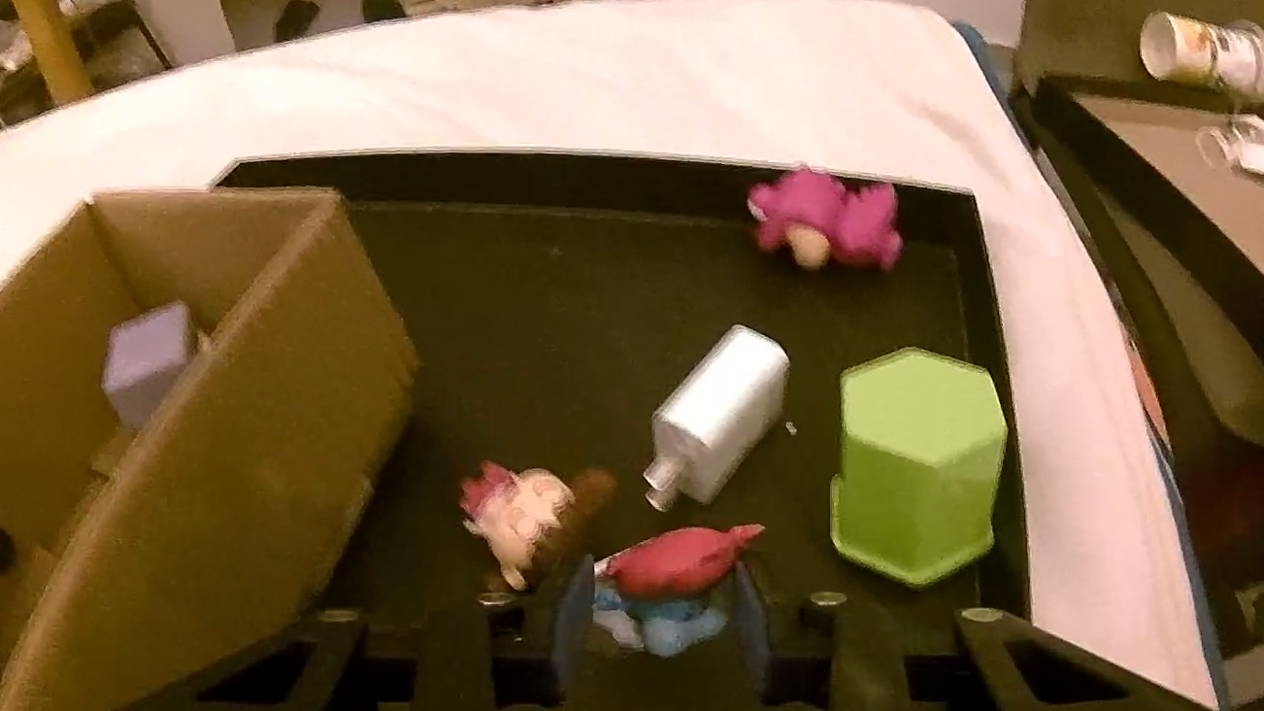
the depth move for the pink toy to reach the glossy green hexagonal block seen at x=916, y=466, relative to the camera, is closer
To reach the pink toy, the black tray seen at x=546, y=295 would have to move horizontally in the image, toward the right.
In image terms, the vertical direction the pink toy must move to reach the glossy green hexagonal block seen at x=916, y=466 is down.
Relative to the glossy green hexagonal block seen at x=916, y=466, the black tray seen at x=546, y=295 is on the left in the image.
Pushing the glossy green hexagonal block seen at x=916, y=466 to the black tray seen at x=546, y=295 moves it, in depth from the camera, farther
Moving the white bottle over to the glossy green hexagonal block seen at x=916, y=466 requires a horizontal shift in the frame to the right.
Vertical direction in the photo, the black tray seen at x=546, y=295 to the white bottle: down.
